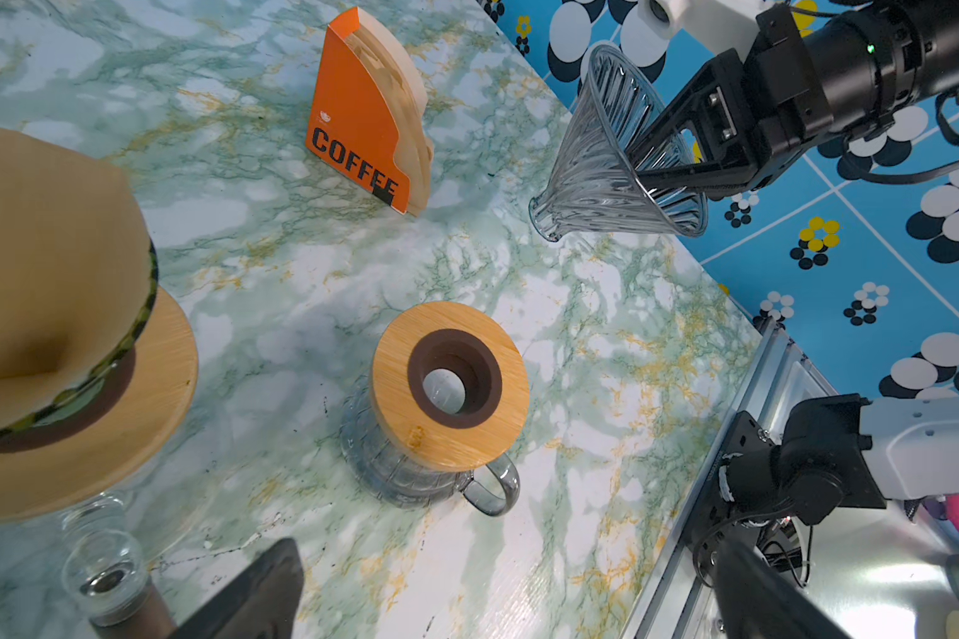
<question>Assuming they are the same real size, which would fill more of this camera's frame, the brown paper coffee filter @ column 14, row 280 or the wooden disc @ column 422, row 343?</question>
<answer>the brown paper coffee filter</answer>
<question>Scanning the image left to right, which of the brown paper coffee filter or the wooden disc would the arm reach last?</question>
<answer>the wooden disc</answer>
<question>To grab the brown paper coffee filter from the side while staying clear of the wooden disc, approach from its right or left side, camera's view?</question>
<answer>left</answer>
